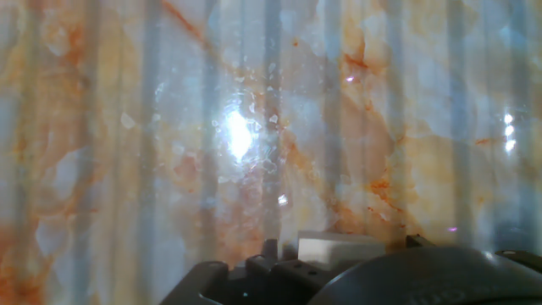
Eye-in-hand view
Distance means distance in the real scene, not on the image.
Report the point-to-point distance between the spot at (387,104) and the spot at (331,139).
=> 0.048m
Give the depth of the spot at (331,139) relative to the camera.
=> 0.279m
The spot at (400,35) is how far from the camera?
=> 0.285m
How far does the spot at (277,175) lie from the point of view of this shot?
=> 0.278m
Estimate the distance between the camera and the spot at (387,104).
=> 0.280m
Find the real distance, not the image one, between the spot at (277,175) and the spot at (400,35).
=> 0.139m
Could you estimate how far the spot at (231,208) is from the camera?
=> 0.277m
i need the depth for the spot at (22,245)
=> 0.277m
